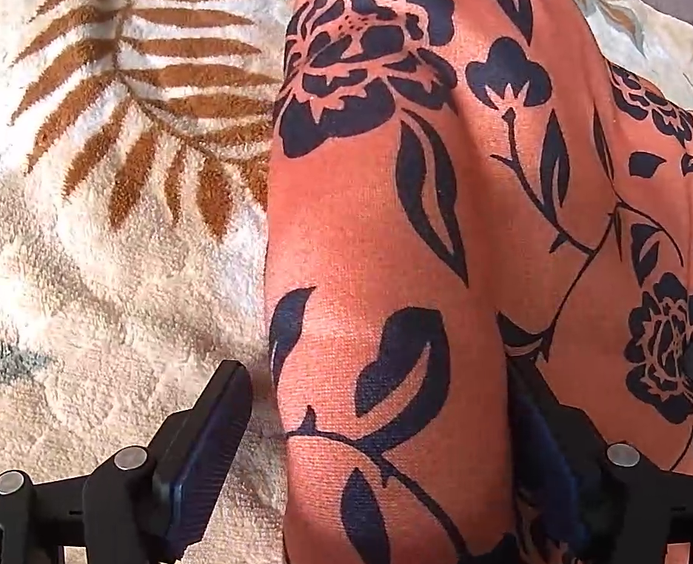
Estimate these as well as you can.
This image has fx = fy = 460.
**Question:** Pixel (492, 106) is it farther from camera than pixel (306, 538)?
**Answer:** yes

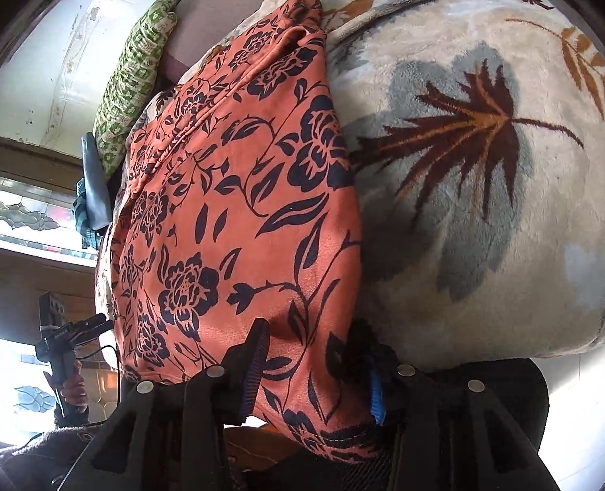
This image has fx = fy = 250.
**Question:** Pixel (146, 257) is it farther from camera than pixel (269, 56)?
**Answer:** yes

